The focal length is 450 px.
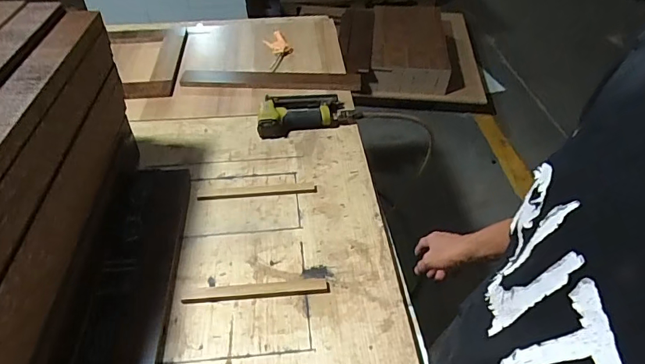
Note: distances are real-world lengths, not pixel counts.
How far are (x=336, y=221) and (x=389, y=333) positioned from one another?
24.3cm

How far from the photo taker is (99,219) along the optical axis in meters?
0.778

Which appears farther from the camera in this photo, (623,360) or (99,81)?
(99,81)

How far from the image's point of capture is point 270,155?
1016 millimetres

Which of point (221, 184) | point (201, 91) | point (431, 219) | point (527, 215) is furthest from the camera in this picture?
point (431, 219)

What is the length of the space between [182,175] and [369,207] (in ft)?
1.318

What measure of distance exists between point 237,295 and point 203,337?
0.082 meters

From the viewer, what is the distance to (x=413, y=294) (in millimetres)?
1684

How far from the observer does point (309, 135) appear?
106.5 centimetres

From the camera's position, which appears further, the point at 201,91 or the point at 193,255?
the point at 201,91

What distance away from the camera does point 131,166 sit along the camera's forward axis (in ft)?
3.042

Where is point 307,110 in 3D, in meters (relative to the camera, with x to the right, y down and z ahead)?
(-0.037, -0.177, 1.110)

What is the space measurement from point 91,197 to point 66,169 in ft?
0.285

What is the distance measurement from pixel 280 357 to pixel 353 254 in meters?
0.225

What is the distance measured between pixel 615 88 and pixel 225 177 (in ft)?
2.589

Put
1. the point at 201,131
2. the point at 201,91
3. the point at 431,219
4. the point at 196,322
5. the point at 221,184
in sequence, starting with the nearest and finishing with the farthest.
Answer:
the point at 196,322 < the point at 221,184 < the point at 201,131 < the point at 201,91 < the point at 431,219

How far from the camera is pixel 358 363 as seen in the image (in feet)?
2.149

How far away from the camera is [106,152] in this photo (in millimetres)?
848

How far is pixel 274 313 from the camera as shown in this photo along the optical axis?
0.712 metres

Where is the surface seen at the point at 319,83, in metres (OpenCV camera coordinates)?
(-0.009, -0.270, 1.228)

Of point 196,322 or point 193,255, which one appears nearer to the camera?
point 196,322

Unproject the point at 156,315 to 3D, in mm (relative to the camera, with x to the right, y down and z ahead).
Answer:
(-261, 210, 700)

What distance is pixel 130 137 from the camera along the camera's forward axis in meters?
0.982
